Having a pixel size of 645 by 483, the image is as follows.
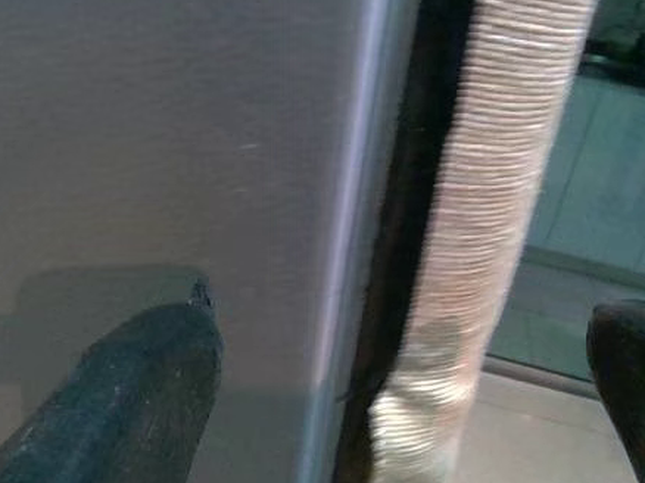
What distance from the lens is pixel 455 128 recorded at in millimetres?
112

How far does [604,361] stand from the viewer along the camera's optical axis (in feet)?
0.30

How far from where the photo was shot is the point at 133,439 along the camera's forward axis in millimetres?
68

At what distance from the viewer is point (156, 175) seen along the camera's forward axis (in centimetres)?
12.7

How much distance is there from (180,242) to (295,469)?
81mm

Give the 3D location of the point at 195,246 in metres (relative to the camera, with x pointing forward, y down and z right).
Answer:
(0.134, 0.001, -0.028)

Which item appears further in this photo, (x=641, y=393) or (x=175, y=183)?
(x=175, y=183)

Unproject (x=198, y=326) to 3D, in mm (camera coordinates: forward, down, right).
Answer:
(100, 14, -21)

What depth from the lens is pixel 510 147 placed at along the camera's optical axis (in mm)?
116

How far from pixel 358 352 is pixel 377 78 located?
0.259 ft

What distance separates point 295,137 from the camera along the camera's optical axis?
0.400ft

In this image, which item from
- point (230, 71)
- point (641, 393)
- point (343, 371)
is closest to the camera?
point (641, 393)

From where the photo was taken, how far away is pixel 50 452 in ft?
0.20

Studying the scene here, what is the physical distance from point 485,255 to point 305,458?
0.08 meters

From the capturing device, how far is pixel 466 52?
0.350 ft

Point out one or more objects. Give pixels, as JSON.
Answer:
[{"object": "fridge", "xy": [100, 130]}]

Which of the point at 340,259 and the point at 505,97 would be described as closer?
the point at 505,97

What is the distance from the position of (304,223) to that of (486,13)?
58 mm
